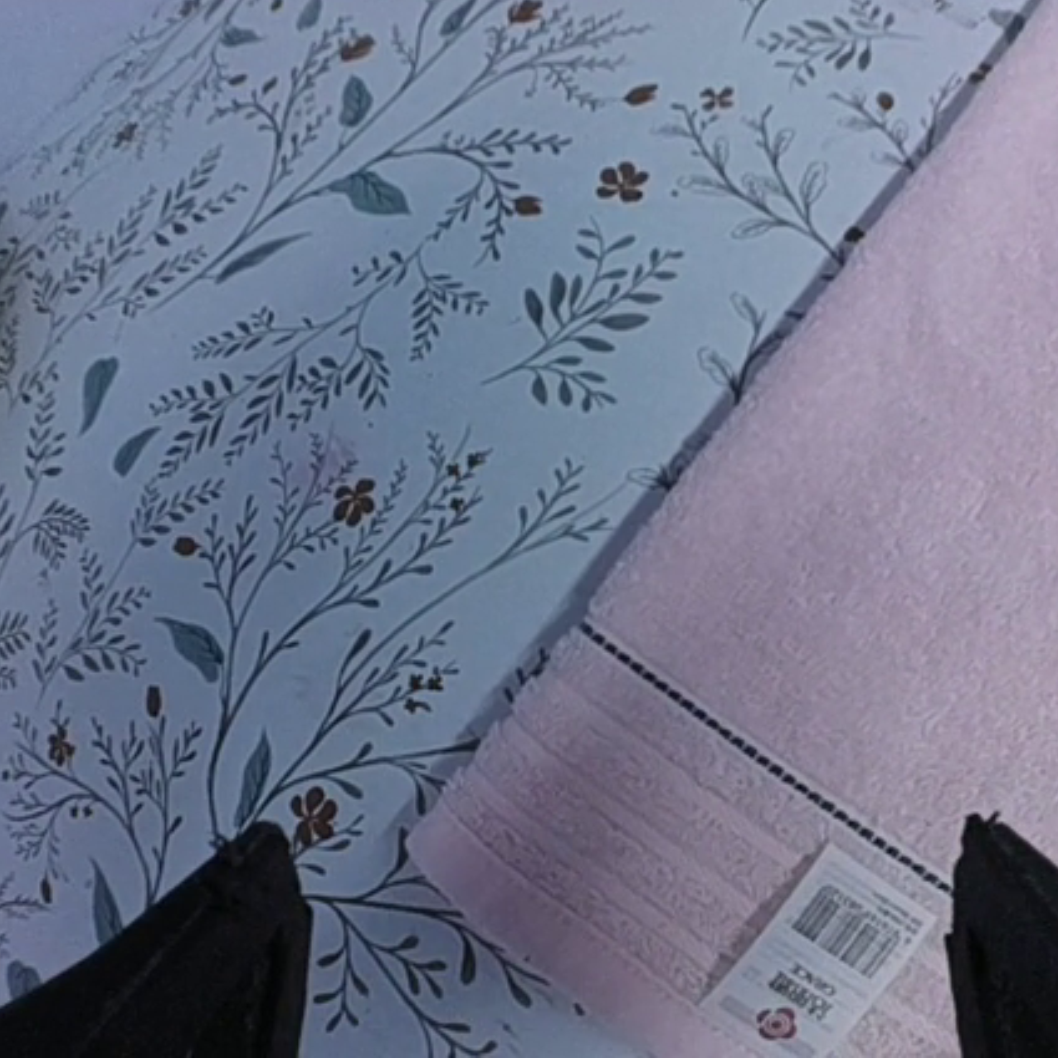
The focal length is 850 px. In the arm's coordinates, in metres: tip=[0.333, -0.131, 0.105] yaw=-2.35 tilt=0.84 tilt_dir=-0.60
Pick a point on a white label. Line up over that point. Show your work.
White label: at (835, 947)
Going straight down, the gripper lands at: (710, 826)
Gap right in the image ≈ 0.030 m
Gap up in the image ≈ -0.030 m
Image right, in the arm's axes = (cos(yaw), sin(yaw)) = (cos(-2.35), sin(-2.35)) = (-0.703, -0.711)
Image up, in the arm's axes = (-sin(yaw), cos(yaw)) = (0.711, -0.703)
Move = gap right * image right + gap up * image up = 0.030 * (-0.703, -0.711) + (-0.030) * (0.711, -0.703) = (-0.042, 0.000) m
Goal = tip + move = (0.333, -0.131) + (-0.042, 0.000) = (0.291, -0.131) m
Length of the move = sqrt((-0.042)^2 + 0.000^2) = 0.042 m
Lined up to begin with (within 0.02 m)? 0.042 >= 0.02, so no
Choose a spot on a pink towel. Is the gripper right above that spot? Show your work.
Pink towel: at (967, 566)
Going straight down, the gripper lands at: (710, 826)
Gap right in the image ≈ 0.065 m
Gap up in the image ≈ 0.058 m
Image right, in the arm's axes = (cos(yaw), sin(yaw)) = (cos(-2.35), sin(-2.35)) = (-0.703, -0.711)
Image up, in the arm's axes = (-sin(yaw), cos(yaw)) = (0.711, -0.703)
Move = gap right * image right + gap up * image up = 0.065 * (-0.703, -0.711) + 0.058 * (0.711, -0.703) = (-0.004, -0.087) m
Goal = tip + move = (0.333, -0.131) + (-0.004, -0.087) = (0.329, -0.218) m
Length of the move = sqrt((-0.004)^2 + (-0.087)^2) = 0.087 m
Lined up (within 0.02 m)? 0.087 >= 0.02, so no
